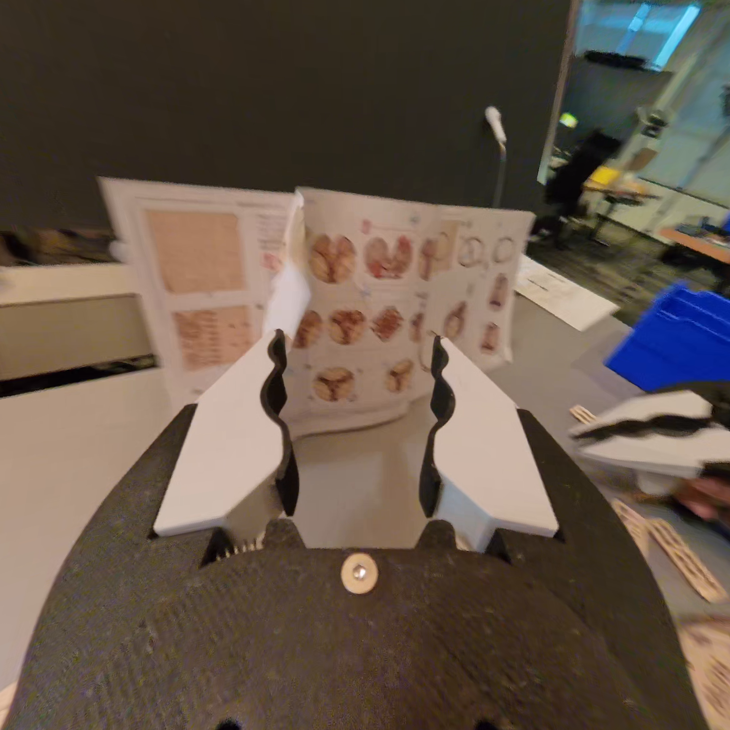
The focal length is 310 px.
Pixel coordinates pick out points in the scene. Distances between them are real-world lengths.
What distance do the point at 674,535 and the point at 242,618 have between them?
0.36 m

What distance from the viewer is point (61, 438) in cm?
20.1

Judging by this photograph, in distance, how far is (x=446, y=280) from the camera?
0.26 meters

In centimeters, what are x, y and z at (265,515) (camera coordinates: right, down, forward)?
(-2.2, 3.3, 6.7)

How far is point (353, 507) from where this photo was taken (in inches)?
8.41

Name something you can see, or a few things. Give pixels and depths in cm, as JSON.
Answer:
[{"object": "instruction booklet", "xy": [355, 300], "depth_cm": 20.1}, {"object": "blue bin", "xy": [679, 335], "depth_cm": 36.6}]

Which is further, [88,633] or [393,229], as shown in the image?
[393,229]

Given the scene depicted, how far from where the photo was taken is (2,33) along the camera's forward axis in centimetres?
10.2

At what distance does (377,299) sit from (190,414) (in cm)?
14.9

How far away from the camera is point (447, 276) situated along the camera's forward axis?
26.1 cm

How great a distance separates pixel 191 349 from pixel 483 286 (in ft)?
0.87

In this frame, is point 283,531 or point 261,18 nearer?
point 283,531

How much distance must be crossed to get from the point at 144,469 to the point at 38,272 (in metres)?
0.38

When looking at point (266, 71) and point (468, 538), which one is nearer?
point (468, 538)

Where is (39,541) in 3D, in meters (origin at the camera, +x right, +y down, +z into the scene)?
(-0.172, 0.093, 0.162)

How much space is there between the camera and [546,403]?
347mm

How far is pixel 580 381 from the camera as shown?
39.7cm

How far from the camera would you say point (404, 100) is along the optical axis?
20.7cm
